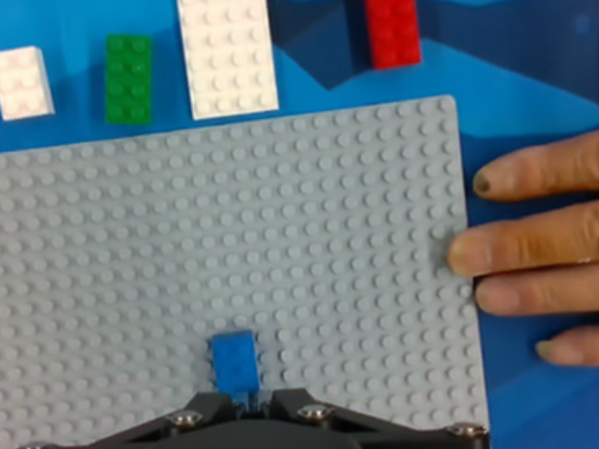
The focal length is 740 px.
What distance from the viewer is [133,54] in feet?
0.855

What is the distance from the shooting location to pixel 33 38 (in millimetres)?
266

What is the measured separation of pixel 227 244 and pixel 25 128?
8.7 centimetres

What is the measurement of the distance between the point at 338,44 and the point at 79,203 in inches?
4.50

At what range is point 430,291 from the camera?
288 mm

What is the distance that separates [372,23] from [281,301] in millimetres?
109

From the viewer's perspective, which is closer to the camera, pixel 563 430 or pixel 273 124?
pixel 273 124

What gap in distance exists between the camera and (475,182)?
0.280 metres

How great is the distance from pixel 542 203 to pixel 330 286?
0.087 meters

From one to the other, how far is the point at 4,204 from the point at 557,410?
229mm

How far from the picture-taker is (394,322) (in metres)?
0.288

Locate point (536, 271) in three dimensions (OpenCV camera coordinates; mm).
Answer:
(86, 17, 276)

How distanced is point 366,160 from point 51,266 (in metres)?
0.126

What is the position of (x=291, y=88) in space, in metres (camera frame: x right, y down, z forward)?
(-0.003, -0.051, 0.276)

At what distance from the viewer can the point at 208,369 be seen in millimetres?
283

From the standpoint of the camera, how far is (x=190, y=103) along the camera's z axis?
0.899ft

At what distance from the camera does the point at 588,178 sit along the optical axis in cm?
26.4

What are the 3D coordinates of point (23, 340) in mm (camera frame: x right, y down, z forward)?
(-105, 44, 278)

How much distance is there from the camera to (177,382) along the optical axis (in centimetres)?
28.4

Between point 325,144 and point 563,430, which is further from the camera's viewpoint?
point 563,430
